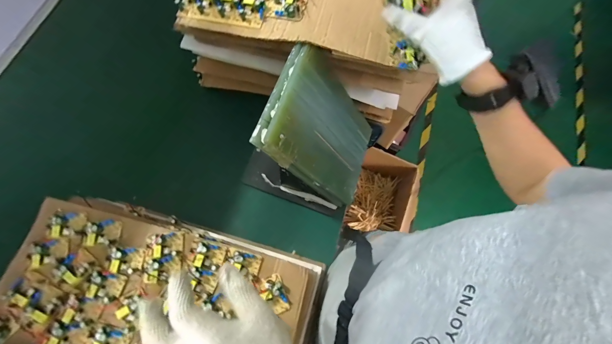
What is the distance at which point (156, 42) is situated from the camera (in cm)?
77.5

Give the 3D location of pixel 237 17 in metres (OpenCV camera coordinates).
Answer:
(-0.108, -0.243, 0.417)

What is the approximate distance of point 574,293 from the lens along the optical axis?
0.534 ft

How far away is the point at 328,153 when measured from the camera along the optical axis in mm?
451

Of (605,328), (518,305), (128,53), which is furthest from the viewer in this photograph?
(128,53)

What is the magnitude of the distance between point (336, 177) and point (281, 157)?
14.3cm

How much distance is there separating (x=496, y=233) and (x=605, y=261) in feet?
0.209

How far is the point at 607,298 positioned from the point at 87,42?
981 millimetres

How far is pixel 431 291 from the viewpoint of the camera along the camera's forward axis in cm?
23.3

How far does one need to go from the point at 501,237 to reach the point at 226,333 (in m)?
0.245

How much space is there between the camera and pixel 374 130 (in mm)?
586

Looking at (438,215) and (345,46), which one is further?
(438,215)

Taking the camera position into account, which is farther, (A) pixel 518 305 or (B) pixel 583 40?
(B) pixel 583 40

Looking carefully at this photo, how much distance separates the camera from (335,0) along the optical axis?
0.428 m

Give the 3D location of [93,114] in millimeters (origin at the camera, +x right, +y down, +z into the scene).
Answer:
(-549, -149, 682)

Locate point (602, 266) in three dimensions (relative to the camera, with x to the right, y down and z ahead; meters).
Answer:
(0.182, 0.058, 0.162)

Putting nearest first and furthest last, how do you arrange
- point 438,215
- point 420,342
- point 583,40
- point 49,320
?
point 420,342
point 49,320
point 438,215
point 583,40

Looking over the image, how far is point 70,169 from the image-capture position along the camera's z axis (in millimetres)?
631

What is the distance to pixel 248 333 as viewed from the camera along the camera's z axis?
9.16 inches

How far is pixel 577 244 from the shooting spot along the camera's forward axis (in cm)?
18.4

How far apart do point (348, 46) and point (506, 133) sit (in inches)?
9.51

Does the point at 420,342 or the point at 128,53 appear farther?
the point at 128,53

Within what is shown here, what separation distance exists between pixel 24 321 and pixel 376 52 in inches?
23.61
